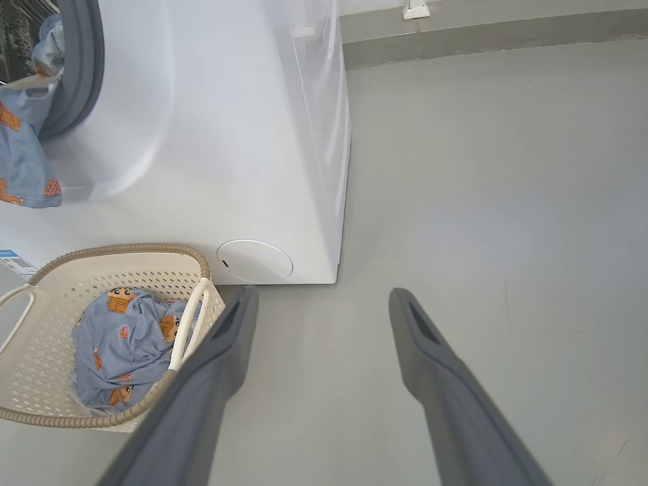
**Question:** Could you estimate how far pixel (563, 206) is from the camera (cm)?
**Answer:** 52.7

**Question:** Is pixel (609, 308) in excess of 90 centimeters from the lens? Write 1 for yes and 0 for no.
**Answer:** 0

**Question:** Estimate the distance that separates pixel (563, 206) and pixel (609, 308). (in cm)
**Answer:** 17.8

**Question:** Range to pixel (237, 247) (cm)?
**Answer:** 43.6

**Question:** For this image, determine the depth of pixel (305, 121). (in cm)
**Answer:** 30.9

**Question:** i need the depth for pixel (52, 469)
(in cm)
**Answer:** 41.2

